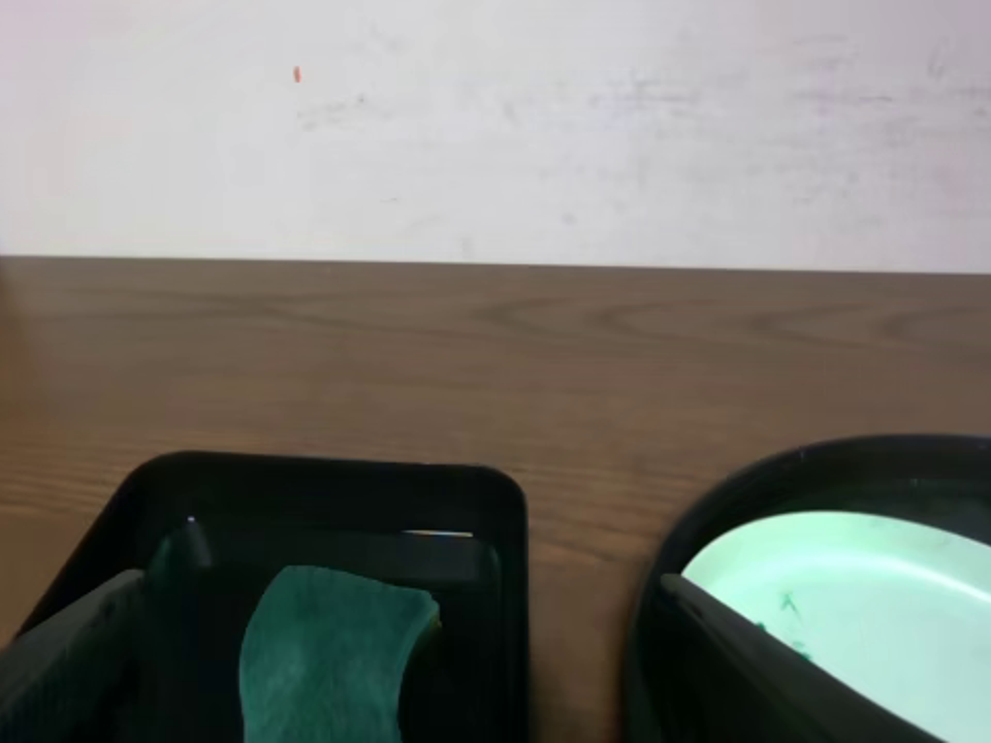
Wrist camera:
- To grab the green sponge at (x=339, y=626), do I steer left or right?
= left
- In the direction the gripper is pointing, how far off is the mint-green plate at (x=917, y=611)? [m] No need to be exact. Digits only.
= 0.13
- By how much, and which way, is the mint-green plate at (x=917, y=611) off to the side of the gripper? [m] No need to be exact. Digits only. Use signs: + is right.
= 0.21
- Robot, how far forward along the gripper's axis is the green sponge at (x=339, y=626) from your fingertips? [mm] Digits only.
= 115
